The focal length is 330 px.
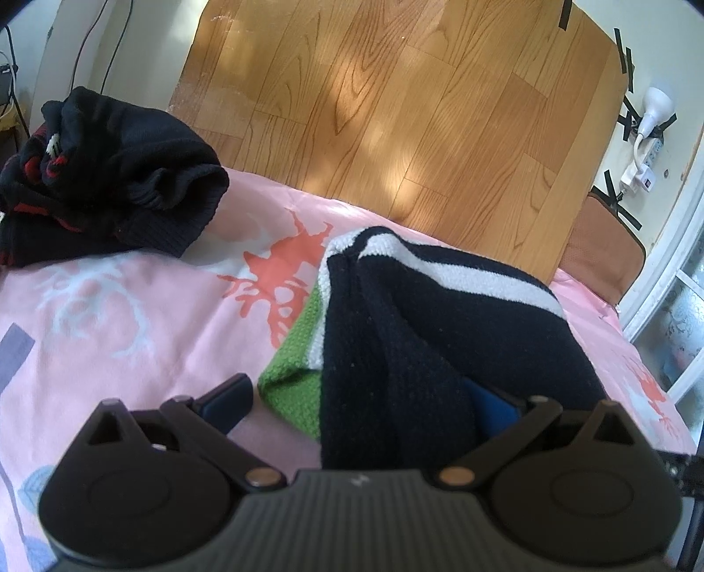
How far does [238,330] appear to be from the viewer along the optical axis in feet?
0.62

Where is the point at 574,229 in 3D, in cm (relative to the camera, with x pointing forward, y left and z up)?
(56.3, -43.6, 15.5)

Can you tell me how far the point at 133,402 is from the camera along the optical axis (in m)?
0.12

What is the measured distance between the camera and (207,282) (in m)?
0.21

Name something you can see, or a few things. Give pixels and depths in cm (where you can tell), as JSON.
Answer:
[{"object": "pink bed", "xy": [132, 308], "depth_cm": 16.1}, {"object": "sweater", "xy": [423, 335]}]

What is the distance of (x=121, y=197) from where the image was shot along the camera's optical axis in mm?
171

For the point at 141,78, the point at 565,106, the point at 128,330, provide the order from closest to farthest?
1. the point at 128,330
2. the point at 141,78
3. the point at 565,106

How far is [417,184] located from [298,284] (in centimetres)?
35.5

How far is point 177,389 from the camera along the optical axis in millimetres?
140

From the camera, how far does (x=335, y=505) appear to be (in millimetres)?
51

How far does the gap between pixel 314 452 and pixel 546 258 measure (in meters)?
0.62

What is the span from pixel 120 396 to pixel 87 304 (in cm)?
6.9

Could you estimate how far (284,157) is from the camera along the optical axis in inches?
18.55

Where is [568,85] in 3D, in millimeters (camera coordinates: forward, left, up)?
(403, -370, 392)

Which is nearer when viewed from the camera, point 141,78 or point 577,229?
point 141,78

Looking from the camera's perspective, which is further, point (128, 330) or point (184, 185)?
point (184, 185)

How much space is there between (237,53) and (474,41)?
1.192 ft

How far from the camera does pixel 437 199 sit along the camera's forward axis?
535mm
